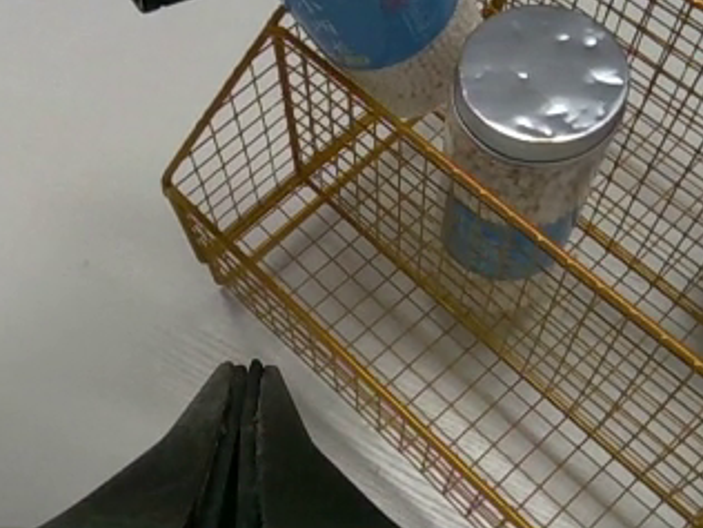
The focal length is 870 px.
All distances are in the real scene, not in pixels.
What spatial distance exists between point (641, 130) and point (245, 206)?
0.732ft

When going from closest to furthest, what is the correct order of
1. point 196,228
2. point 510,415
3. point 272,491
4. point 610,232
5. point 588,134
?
point 272,491, point 588,134, point 196,228, point 510,415, point 610,232

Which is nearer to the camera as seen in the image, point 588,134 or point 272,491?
point 272,491

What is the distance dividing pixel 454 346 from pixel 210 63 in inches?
9.15

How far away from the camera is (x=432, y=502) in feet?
1.374

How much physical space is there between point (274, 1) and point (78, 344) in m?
0.247

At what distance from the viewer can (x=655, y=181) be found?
48.0 centimetres

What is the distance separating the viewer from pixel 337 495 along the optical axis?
91 mm

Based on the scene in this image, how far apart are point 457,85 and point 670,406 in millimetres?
217

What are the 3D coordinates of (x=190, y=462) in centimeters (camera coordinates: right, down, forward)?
(-1.9, 2.3, 9.9)

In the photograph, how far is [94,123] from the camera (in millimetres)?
522

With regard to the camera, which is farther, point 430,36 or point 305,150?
point 305,150

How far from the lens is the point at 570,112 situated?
0.952ft

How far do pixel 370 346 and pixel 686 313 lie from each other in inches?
6.26

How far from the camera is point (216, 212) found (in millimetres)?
492

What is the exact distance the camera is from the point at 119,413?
0.446m

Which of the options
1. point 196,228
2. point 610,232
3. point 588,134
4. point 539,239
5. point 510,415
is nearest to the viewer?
point 588,134

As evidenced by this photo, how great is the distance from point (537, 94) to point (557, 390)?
18.8 cm

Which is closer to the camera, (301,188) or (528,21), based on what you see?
(528,21)

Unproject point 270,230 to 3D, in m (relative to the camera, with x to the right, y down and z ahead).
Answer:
(-0.046, -0.018, 0.484)

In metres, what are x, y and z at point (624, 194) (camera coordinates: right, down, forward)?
(0.143, -0.036, 0.472)

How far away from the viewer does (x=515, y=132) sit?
28.9cm

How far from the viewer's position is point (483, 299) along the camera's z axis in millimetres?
407
